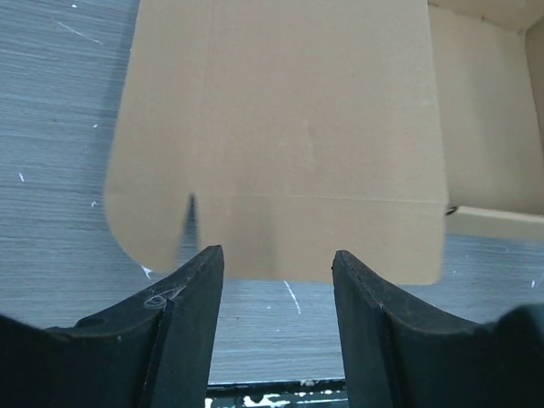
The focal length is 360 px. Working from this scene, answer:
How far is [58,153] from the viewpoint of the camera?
0.295 meters

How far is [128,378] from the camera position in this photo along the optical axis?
0.195 feet

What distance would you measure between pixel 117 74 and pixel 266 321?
9.96 inches

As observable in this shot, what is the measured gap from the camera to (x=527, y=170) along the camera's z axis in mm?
385

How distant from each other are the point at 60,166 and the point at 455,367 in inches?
12.59

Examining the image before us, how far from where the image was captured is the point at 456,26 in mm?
397

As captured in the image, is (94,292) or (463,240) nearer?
(94,292)

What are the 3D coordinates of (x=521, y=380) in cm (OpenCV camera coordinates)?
(2.7, 1.9, 3.7)

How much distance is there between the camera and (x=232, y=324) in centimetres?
32.0

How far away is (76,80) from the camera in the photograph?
302mm

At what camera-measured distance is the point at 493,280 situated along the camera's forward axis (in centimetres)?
39.1

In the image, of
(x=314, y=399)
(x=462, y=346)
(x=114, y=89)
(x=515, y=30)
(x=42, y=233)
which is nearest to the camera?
(x=462, y=346)

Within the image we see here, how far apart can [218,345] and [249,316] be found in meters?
0.036

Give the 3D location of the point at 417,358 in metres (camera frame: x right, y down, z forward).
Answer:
(0.023, 0.025, 0.056)

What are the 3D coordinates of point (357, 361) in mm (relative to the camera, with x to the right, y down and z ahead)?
(24, 44, 99)

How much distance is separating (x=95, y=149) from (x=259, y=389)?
254 millimetres

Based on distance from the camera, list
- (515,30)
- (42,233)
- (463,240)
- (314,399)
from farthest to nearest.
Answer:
(515,30) > (463,240) > (314,399) > (42,233)

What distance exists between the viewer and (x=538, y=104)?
401mm

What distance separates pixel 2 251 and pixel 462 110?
0.451 meters

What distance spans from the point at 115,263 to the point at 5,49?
191 millimetres

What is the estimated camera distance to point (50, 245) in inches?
11.39

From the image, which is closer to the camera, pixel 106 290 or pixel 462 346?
pixel 462 346

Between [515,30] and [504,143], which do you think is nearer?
[504,143]
